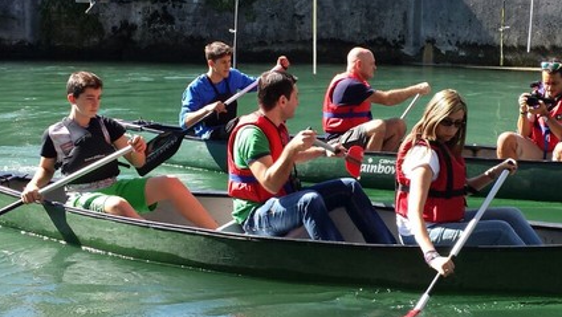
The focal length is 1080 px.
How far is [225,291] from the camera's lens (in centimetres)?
709

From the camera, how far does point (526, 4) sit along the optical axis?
18513mm

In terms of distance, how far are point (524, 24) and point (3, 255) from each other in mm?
12777

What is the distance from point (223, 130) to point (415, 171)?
4959 millimetres

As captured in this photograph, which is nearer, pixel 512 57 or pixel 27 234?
pixel 27 234

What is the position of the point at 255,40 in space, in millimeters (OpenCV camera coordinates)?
(-477, -2184, 19987)

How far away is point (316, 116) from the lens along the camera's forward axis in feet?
45.7

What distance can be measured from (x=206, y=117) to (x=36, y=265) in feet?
9.38

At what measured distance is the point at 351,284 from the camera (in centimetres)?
687

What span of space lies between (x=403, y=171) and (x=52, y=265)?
9.57ft

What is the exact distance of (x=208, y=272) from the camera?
24.1 ft

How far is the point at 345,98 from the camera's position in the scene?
9.40 m

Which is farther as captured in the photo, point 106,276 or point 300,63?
point 300,63

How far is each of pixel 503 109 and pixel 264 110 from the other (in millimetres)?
8880

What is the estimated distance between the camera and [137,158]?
7.76 meters

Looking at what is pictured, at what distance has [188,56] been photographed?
66.3 feet

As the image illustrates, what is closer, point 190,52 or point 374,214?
point 374,214

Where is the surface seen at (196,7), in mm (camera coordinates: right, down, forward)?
(-1535, -2763, 19782)

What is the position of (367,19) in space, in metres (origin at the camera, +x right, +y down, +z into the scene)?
(1.59, -2.56, 19.73)

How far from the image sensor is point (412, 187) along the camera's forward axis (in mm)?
5863

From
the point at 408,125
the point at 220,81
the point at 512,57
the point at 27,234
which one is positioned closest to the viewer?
the point at 27,234

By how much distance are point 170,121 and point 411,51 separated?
23.6 feet

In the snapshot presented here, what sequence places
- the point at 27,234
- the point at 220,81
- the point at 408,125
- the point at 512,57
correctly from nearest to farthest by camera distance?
the point at 27,234 → the point at 220,81 → the point at 408,125 → the point at 512,57
